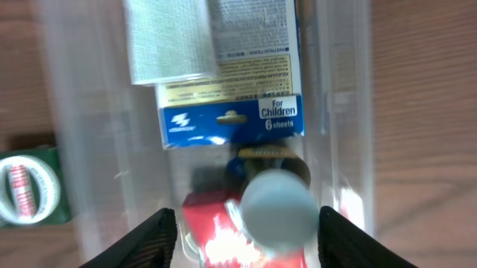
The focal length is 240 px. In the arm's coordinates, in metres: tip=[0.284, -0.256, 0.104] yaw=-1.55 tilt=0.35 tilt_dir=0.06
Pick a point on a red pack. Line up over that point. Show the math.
Red pack: at (209, 223)
Going straight down, the gripper lands at: (238, 220)
Error right in the image ≈ -0.022 m
Error up in the image ≈ -0.037 m
Image right, in the arm's axes = (cos(yaw), sin(yaw)) = (cos(-1.55), sin(-1.55)) = (0.021, -1.000)
Image up, in the arm's axes = (-sin(yaw), cos(yaw)) = (1.000, 0.021)
Move = error right × image right + error up × image up = -0.022 × (0.021, -1.000) + (-0.037) × (1.000, 0.021) = (-0.037, 0.021) m
Target = tip + move = (0.284, -0.256) + (-0.037, 0.021) = (0.247, -0.235) m
Distance to move = √((-0.037)² + 0.021²) = 0.043 m
Lined up to begin with (within 0.02 m)? 0.043 ≥ 0.02, so no
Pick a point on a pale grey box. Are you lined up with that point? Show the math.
Pale grey box: at (170, 41)
Going straight down, the gripper lands at: (238, 220)
Error right in the image ≈ -0.040 m
Error up in the image ≈ 0.081 m
Image right, in the arm's axes = (cos(yaw), sin(yaw)) = (cos(-1.55), sin(-1.55)) = (0.021, -1.000)
Image up, in the arm's axes = (-sin(yaw), cos(yaw)) = (1.000, 0.021)
Move = error right × image right + error up × image up = -0.040 × (0.021, -1.000) + 0.081 × (1.000, 0.021) = (0.080, 0.042) m
Target = tip + move = (0.284, -0.256) + (0.080, 0.042) = (0.364, -0.214) m
Distance to move = √(0.080² + 0.042²) = 0.090 m
Lined up (within 0.02 m)? 0.090 ≥ 0.02, so no
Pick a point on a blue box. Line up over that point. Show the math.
Blue box: at (231, 123)
Going straight down, the gripper lands at: (238, 220)
Error right in the image ≈ -0.006 m
Error up in the image ≈ 0.034 m
Image right, in the arm's axes = (cos(yaw), sin(yaw)) = (cos(-1.55), sin(-1.55)) = (0.021, -1.000)
Image up, in the arm's axes = (-sin(yaw), cos(yaw)) = (1.000, 0.021)
Move = error right × image right + error up × image up = -0.006 × (0.021, -1.000) + 0.034 × (1.000, 0.021) = (0.034, 0.007) m
Target = tip + move = (0.284, -0.256) + (0.034, 0.007) = (0.318, -0.249) m
Distance to move = √(0.034² + 0.007²) = 0.035 m
Lined up to begin with (within 0.02 m)? 0.035 ≥ 0.02, so no
